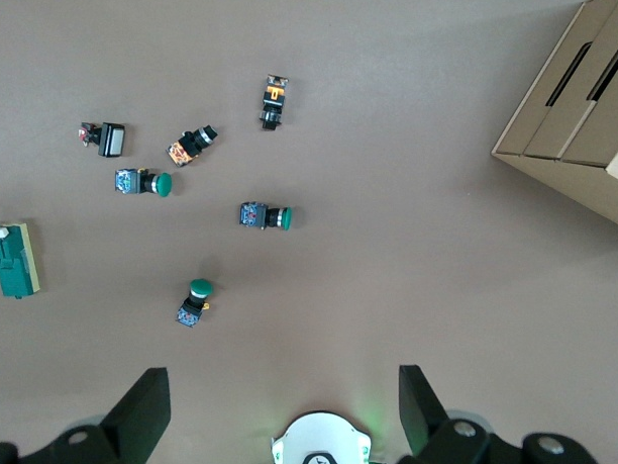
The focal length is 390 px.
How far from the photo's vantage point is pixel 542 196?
630mm

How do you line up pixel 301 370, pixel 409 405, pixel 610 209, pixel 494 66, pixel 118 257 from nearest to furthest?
pixel 409 405, pixel 610 209, pixel 494 66, pixel 118 257, pixel 301 370

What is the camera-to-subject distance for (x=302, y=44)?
576mm

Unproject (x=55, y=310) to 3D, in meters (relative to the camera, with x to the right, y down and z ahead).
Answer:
(-0.451, 0.140, 0.691)

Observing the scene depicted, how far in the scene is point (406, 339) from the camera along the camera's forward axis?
2.287ft

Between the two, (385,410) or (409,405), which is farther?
(385,410)

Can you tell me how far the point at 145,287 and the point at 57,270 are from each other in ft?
0.508

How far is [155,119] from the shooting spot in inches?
23.83

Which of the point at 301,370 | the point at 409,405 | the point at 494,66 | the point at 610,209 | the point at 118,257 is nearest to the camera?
the point at 409,405

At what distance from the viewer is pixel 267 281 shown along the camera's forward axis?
2.204ft

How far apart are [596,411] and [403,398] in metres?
0.825

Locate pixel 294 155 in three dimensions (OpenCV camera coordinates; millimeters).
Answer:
(-23, -121, 617)

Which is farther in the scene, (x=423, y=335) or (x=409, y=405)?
(x=423, y=335)

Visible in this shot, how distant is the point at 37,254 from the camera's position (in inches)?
26.11

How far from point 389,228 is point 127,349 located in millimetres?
515

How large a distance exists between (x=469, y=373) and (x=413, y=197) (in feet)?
1.143

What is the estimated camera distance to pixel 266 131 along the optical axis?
608 millimetres

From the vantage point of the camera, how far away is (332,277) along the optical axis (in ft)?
2.195

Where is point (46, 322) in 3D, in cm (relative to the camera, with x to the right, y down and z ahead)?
(-47.0, 16.3, 69.7)

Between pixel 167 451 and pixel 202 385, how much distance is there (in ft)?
0.566

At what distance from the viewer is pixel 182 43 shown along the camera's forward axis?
577 millimetres

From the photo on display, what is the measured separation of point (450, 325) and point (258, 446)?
43.8cm

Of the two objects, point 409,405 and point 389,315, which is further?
point 389,315
